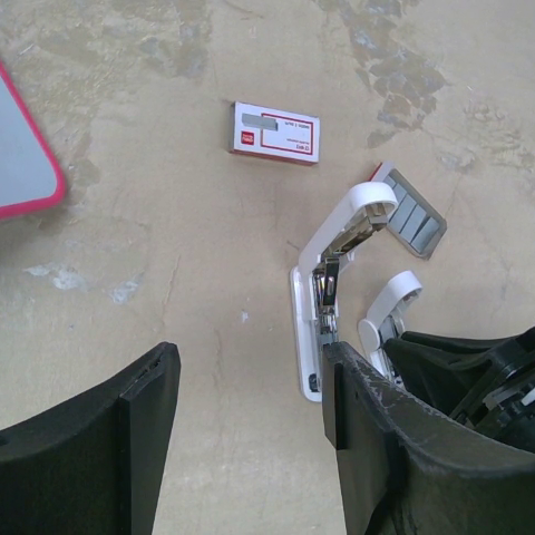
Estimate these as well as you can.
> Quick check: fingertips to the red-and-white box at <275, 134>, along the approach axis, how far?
0.238 m
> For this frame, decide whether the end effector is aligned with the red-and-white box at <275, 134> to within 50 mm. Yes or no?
no
